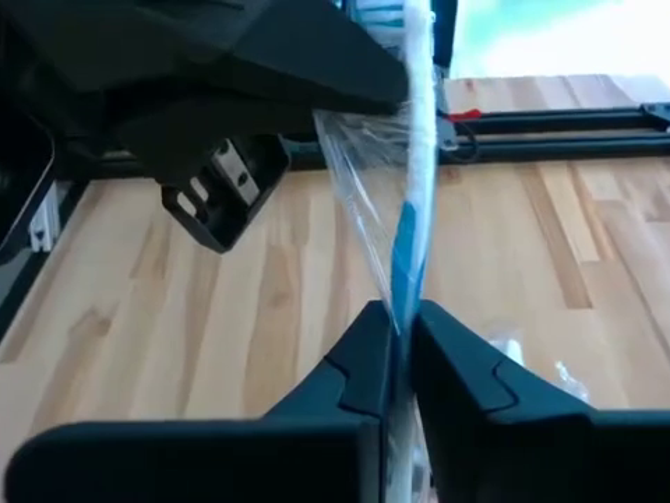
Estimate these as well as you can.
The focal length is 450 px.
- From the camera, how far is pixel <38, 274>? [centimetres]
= 47.5
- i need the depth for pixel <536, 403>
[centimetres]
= 6.0
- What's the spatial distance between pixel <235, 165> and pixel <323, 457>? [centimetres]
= 15.1
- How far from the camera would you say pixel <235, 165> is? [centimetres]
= 17.3
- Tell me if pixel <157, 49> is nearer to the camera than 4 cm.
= no
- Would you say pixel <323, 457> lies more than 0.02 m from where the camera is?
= yes
